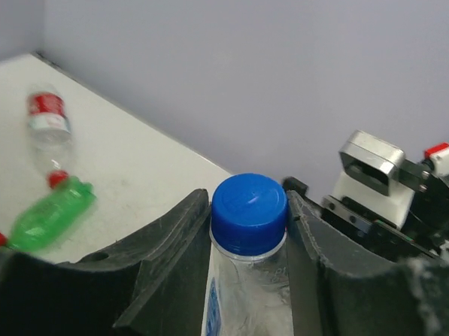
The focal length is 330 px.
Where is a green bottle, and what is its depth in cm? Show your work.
Location: (43, 222)
Endpoints: (37, 201), (62, 232)
Size in the image = √((62 − 37)² + (232 − 201)²) = 40 px
Physical size ≈ 5.9 cm
Distance from the camera = focal length × physical size / size in the image = 330 × 5.9 / 40 = 48.7 cm
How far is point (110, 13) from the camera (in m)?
0.702
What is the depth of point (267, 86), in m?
0.702
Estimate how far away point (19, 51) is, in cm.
73.3
